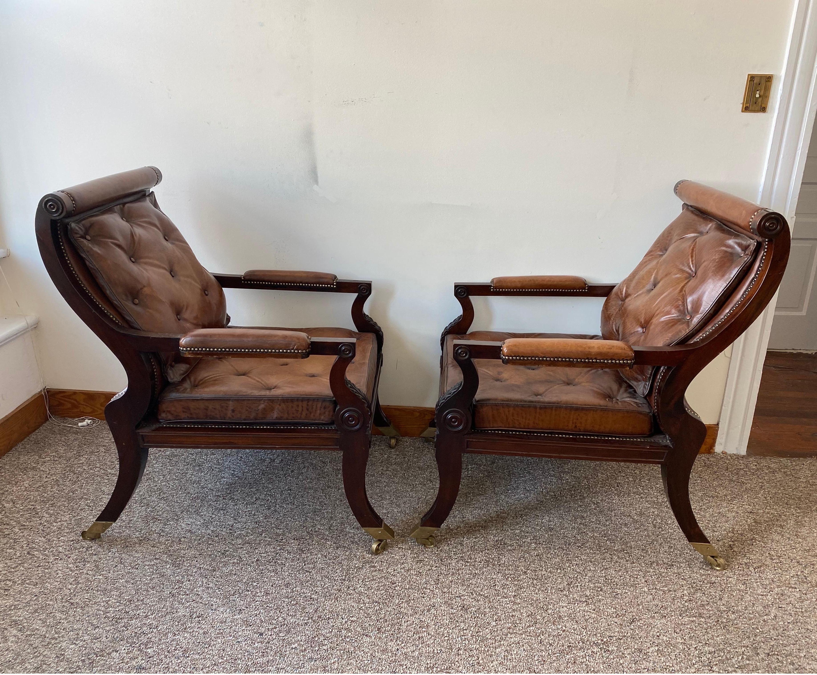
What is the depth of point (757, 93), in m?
1.931
